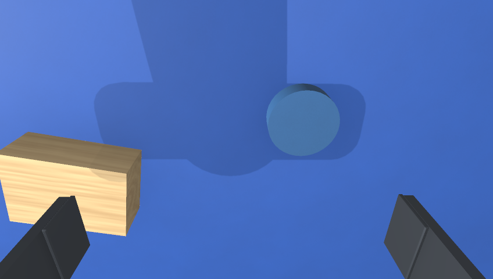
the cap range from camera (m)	0.171
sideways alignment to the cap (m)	0.038 right
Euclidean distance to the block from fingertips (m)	0.122
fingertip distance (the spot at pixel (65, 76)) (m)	0.143
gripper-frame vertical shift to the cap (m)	0.002 up
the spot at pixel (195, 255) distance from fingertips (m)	0.165
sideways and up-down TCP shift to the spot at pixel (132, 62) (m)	0.061 left, 0.033 up
